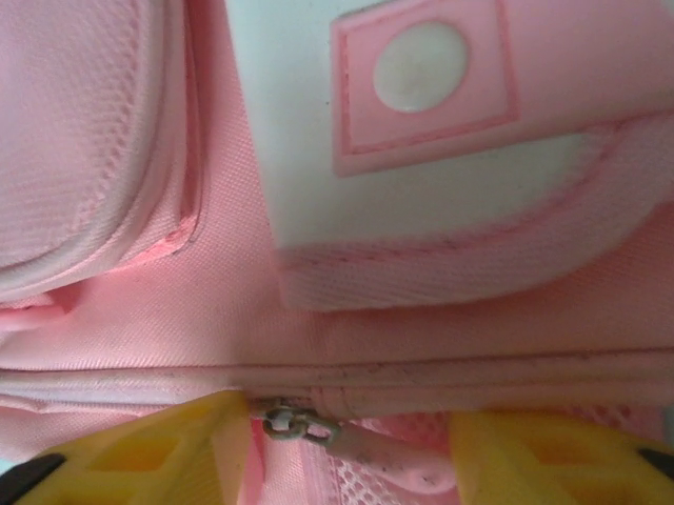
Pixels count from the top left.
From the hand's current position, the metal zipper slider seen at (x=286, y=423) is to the left.
